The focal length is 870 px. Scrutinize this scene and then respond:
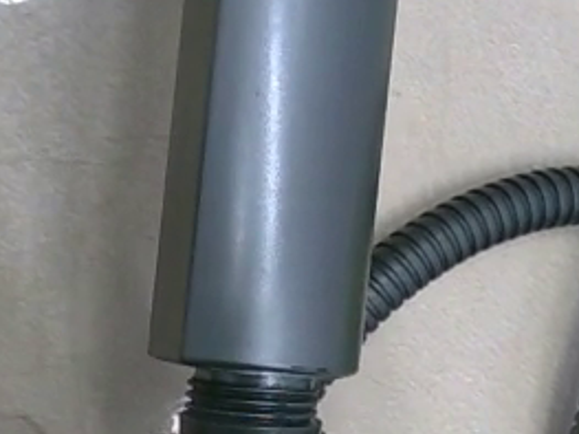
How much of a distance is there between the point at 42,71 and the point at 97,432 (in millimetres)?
71

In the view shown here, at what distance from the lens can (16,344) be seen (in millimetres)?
164

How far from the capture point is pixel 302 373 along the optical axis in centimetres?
12.6

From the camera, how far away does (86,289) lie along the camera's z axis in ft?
0.555

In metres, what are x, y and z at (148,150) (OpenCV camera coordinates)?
(-0.028, -0.013, 0.173)

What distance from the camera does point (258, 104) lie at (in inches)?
4.92

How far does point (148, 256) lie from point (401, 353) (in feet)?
0.207

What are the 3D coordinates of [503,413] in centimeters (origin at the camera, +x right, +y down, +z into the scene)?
(5.2, 4.8, 20.8)

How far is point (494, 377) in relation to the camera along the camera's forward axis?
0.207 metres

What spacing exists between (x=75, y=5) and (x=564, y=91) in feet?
0.371

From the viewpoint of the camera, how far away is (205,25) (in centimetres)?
13.0

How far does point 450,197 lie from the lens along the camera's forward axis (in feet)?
0.657

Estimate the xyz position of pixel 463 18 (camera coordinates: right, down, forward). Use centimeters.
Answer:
(3.8, -4.2, 19.9)

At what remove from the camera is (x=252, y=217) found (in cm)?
12.4

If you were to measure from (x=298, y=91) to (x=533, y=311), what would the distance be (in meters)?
0.110

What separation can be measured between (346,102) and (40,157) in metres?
0.066

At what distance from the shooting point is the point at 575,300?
21.5cm
